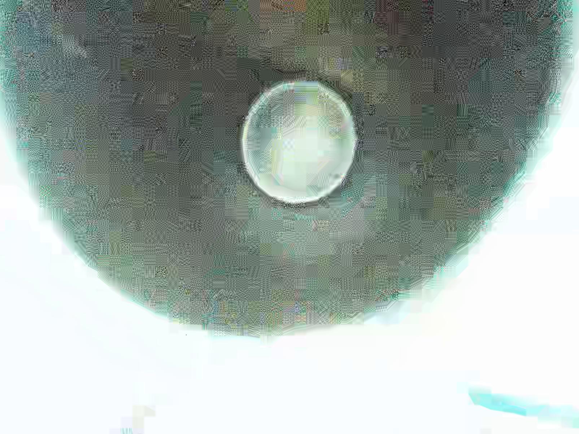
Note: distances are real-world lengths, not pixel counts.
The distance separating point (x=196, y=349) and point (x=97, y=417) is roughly 8.3 centimeters.
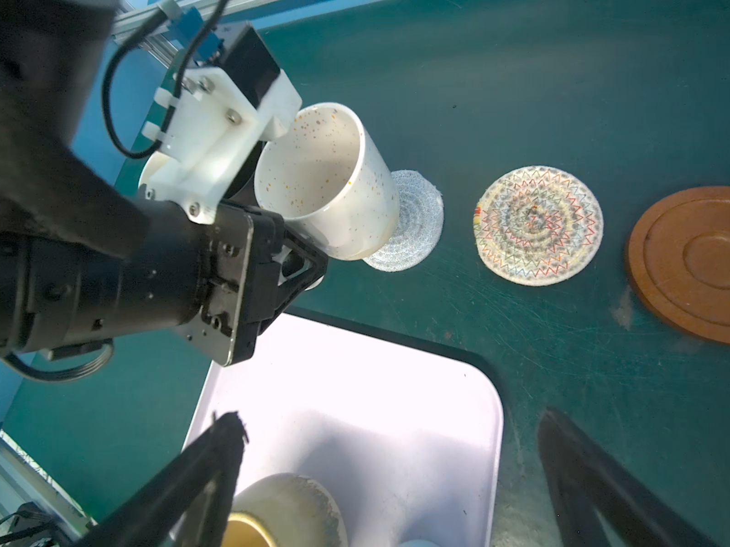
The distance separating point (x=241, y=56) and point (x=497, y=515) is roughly 31.8 centimeters.
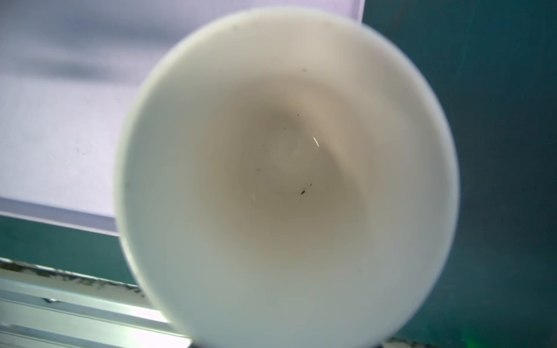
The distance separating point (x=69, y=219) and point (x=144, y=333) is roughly 11.1 centimeters.
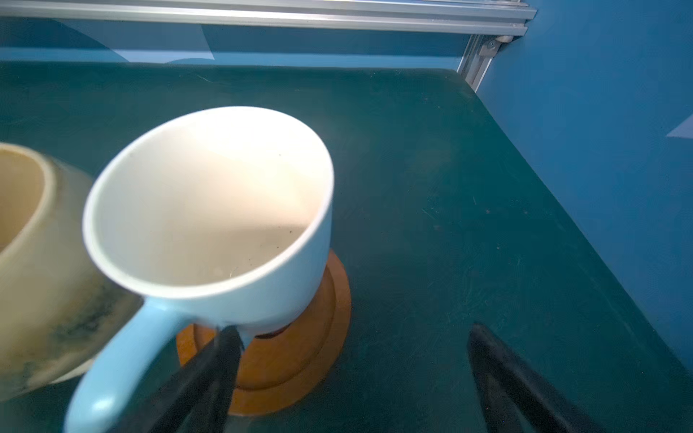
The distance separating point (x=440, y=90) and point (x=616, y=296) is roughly 29.8 centimeters.
